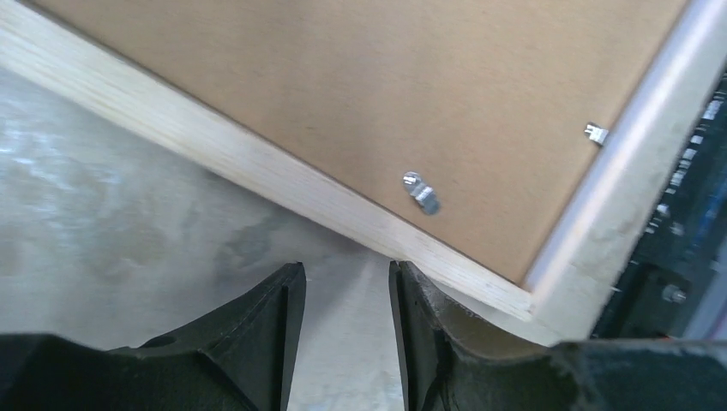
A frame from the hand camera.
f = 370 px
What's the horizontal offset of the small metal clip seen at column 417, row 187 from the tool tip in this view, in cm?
2.8 to the right
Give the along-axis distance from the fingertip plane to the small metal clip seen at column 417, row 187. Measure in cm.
2.9
